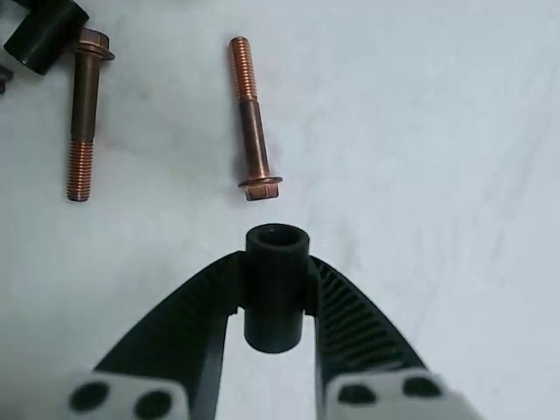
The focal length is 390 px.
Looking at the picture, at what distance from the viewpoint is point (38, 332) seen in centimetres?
18.8

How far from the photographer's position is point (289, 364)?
20.0cm

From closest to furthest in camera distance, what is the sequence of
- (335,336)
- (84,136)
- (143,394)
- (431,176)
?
(143,394), (335,336), (84,136), (431,176)

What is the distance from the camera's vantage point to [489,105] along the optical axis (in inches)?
7.78

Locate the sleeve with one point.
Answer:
(276, 293)

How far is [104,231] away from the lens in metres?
0.188

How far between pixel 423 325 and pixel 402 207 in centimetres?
6.2

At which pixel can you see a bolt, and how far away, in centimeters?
[251,122], 18.1 centimeters

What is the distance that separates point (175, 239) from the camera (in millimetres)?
191

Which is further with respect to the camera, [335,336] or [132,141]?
[132,141]

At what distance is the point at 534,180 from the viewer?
20.2cm

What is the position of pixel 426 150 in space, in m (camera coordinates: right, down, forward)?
(0.069, -0.030, 0.197)

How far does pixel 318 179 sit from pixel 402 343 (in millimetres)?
112

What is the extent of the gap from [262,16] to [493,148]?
0.131 m

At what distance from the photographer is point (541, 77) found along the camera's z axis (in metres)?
0.198

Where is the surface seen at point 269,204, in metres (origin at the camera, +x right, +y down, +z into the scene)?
(-0.009, -0.003, 0.193)

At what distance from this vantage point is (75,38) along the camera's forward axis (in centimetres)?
17.3

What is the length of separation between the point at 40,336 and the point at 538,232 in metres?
0.253

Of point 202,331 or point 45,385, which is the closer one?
point 202,331
